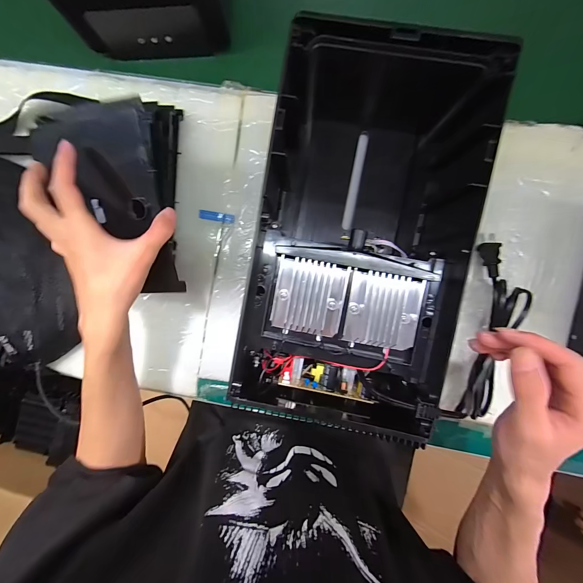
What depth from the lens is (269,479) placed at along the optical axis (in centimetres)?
31.8

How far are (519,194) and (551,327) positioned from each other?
0.571ft

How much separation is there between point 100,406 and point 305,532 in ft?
0.72

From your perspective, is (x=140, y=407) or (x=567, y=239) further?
(x=567, y=239)

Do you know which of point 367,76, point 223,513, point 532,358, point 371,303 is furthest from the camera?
point 367,76

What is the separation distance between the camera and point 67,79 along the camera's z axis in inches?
15.27

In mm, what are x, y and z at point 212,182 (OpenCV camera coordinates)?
(-110, -149, 390)

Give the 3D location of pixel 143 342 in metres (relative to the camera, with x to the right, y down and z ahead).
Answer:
(-0.215, 0.072, 0.408)

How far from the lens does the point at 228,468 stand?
1.008 feet

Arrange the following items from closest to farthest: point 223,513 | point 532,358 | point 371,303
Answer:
point 532,358, point 223,513, point 371,303

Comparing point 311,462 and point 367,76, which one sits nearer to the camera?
point 311,462

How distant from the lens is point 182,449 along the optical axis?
1.352 ft

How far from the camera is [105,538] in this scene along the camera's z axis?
0.769ft

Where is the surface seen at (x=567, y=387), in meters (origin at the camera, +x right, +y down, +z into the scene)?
(0.191, 0.067, 0.214)

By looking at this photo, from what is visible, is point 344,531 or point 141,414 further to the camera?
point 141,414

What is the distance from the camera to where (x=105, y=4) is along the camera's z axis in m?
0.33

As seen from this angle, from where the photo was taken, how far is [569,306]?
1.280ft

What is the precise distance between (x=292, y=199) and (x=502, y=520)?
0.39 m

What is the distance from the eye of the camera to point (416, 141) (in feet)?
1.23

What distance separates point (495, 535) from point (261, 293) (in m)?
0.32

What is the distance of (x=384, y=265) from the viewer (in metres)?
0.27

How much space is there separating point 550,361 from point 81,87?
0.60 metres

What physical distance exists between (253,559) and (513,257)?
433 millimetres
